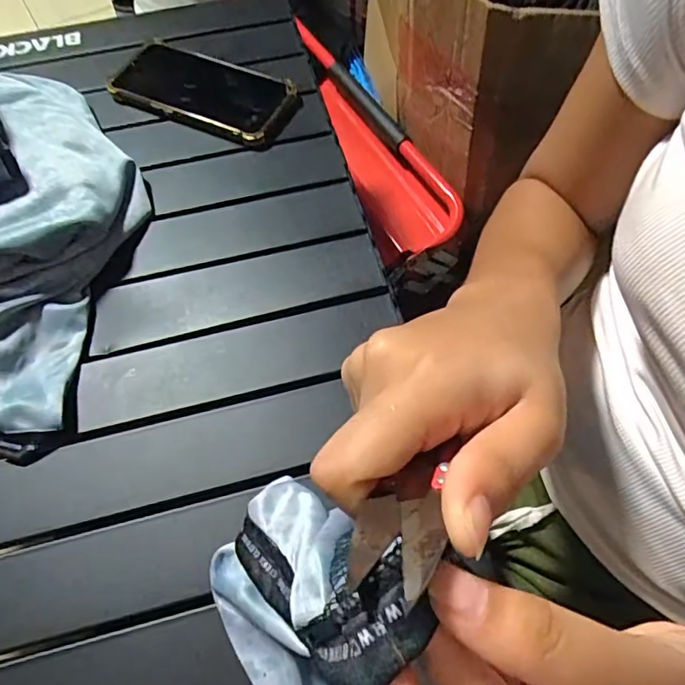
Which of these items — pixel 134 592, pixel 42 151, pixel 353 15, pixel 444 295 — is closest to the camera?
pixel 134 592

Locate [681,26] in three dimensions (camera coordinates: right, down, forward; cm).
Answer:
(13.6, -12.7, 21.1)

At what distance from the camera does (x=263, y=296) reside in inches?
15.73

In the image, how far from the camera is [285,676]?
0.908ft

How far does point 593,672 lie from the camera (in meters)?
0.115

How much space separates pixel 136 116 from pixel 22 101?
0.090m

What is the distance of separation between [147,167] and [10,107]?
114 mm

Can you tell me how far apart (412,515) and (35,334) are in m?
0.334

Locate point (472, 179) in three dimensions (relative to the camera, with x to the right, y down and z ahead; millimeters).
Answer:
(164, -206, 667)

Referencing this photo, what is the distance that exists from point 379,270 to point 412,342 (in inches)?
9.66

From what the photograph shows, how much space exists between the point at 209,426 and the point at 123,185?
20.9 centimetres

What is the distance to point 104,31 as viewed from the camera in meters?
0.548

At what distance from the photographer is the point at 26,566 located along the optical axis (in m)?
0.312

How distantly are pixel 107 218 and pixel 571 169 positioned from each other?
0.324 m

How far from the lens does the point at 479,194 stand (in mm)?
681

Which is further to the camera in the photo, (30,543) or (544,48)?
(544,48)

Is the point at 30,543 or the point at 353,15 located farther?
the point at 353,15

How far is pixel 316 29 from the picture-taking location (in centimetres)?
93.9

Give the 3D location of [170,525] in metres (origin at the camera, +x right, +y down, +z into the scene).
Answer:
(-0.105, 0.111, 0.321)

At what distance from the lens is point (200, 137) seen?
476 mm

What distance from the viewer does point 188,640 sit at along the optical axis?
294 mm

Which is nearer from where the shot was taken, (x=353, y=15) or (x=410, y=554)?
(x=410, y=554)

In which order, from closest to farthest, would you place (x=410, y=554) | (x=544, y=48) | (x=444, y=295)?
(x=410, y=554) → (x=544, y=48) → (x=444, y=295)
